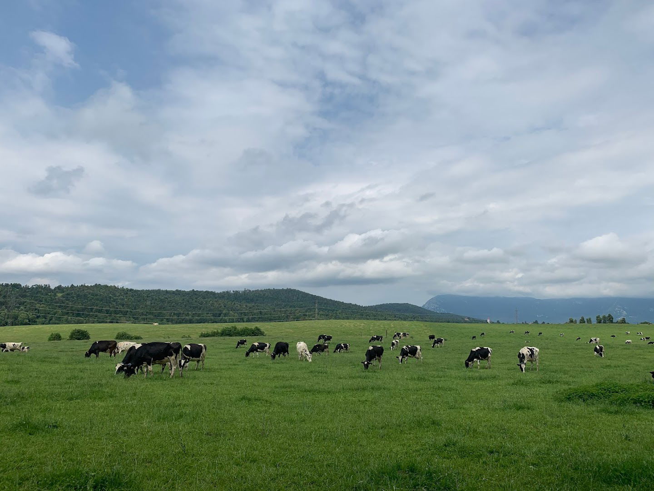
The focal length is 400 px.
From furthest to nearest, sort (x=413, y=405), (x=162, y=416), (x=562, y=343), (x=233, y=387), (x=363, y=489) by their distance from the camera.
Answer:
(x=562, y=343), (x=233, y=387), (x=413, y=405), (x=162, y=416), (x=363, y=489)

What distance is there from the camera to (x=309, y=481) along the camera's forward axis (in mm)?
8758

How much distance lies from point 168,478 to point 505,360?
3541 centimetres

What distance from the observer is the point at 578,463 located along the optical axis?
377 inches

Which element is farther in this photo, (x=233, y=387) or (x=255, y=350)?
(x=255, y=350)

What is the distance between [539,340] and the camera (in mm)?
63625

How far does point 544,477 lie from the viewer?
8945 mm

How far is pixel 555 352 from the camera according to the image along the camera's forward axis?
4619 cm

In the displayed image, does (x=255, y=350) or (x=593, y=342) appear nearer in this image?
(x=255, y=350)

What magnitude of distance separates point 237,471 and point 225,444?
1953mm

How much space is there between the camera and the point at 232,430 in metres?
12.2

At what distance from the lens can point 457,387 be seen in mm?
20938

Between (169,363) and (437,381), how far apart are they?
16.1 metres

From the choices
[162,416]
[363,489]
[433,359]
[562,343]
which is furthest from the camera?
[562,343]

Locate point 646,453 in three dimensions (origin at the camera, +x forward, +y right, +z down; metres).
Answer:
(9.94, 8.02, 5.22)

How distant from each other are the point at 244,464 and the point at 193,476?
49.5 inches

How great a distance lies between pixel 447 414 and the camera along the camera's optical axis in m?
14.7

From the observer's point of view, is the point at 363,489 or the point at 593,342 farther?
the point at 593,342

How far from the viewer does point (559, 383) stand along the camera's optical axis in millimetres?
22969

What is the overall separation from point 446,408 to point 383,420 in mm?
3822

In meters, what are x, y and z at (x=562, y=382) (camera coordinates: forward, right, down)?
(23.17, 13.79, 8.02)

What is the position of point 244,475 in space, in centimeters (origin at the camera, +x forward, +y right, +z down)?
(893, -186, 519)

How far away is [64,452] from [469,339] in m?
68.9
